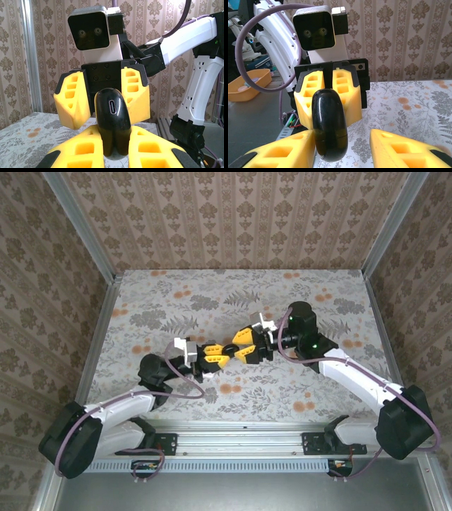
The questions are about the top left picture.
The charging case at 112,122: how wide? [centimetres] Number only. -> 1.9
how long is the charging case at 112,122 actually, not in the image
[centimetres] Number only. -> 4.0
